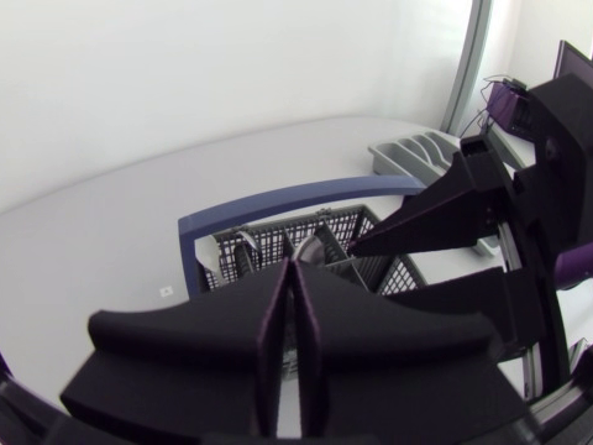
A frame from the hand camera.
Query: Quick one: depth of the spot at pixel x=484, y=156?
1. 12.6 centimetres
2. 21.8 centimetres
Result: 1.
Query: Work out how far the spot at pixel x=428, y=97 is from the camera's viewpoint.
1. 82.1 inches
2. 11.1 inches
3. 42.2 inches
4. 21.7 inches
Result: 3.
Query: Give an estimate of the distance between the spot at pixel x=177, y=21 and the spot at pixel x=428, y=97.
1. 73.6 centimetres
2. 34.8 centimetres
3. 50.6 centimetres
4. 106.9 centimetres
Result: 4.
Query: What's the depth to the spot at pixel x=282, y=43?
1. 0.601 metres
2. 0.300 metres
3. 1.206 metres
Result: 1.
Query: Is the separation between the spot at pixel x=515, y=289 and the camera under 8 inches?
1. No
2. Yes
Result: 2.
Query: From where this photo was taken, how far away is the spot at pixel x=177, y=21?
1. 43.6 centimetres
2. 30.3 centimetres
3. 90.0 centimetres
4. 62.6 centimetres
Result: 1.
